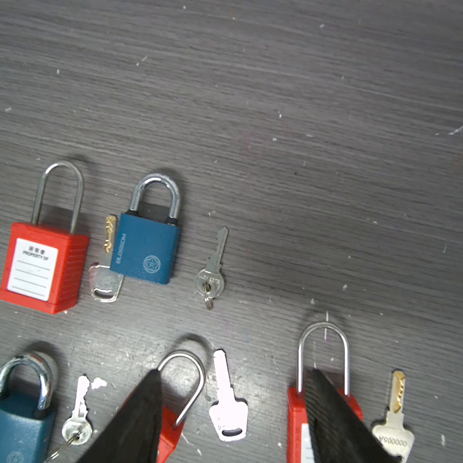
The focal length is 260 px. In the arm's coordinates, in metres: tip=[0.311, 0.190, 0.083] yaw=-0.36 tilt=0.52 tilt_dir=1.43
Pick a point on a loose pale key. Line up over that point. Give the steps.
Loose pale key: at (226, 404)
Where the gripper would land: (247, 322)
Error right in the picture ≈ -0.014 m
Error up in the picture ≈ -0.049 m
Picture right, in the arm's axes = (cos(yaw), sin(yaw)) = (cos(-0.36), sin(-0.36)) = (0.936, -0.352)
Picture up, in the arm's axes = (-sin(yaw), cos(yaw)) = (0.352, 0.936)
Move = error right × picture right + error up × picture up = -0.014 × (0.936, -0.352) + (-0.049) × (0.352, 0.936) = (-0.030, -0.041) m
Goal = tip + move = (0.311, 0.190) + (-0.030, -0.041) = (0.281, 0.149) m
Distance to move = √((-0.030)² + (-0.041)²) = 0.051 m
Already lined up (within 0.02 m)? 0.051 ≥ 0.02, so no
